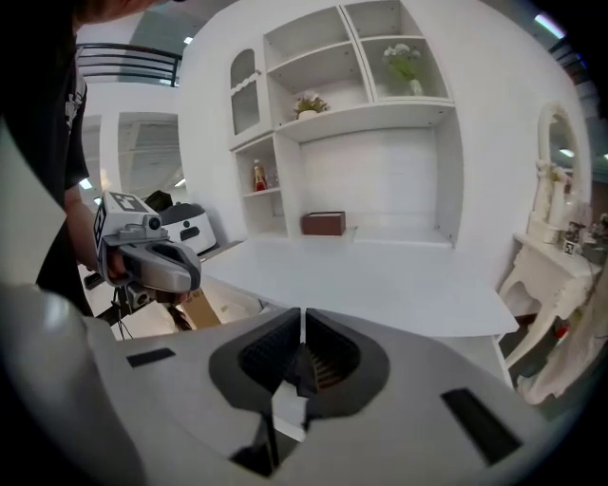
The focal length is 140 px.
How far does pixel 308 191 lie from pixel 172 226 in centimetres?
104.7

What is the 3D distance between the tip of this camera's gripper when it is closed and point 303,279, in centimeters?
29.9

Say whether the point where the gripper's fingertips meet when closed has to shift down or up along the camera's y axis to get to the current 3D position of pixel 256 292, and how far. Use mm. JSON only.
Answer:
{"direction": "down", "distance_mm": 91}

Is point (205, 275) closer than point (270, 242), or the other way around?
point (205, 275)

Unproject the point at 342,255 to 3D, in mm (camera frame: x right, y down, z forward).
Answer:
(133, 58, 499)

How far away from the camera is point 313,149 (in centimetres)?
72.6

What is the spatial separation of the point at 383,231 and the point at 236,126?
3.001 feet

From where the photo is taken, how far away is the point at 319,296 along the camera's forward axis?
0.33 metres

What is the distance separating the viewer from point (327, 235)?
717mm

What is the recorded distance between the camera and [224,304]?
46.6cm

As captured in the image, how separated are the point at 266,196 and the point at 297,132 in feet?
1.49

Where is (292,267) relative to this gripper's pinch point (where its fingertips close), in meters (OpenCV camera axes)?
(-0.036, 0.040, 0.364)

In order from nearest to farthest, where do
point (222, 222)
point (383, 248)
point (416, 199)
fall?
point (383, 248) → point (416, 199) → point (222, 222)

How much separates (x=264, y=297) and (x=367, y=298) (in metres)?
0.25

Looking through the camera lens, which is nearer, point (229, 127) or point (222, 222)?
point (229, 127)

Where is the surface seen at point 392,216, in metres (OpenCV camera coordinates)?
(0.452, -0.117, 0.666)

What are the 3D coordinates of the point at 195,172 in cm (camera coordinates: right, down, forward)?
(-121.2, -74.3, 126.6)

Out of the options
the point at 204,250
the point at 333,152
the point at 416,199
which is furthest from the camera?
the point at 204,250

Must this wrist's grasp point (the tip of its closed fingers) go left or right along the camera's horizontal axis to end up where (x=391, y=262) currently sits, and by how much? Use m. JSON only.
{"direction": "right", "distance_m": 0.283}

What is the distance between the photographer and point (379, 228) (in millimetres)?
674

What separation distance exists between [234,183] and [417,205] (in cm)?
125.0

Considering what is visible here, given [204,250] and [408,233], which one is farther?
[204,250]

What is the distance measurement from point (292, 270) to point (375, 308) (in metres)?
0.27

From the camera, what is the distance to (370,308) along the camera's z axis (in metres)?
0.27

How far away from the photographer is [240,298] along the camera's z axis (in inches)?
15.64

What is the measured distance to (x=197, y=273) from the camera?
12.7cm

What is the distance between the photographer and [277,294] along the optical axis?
348mm
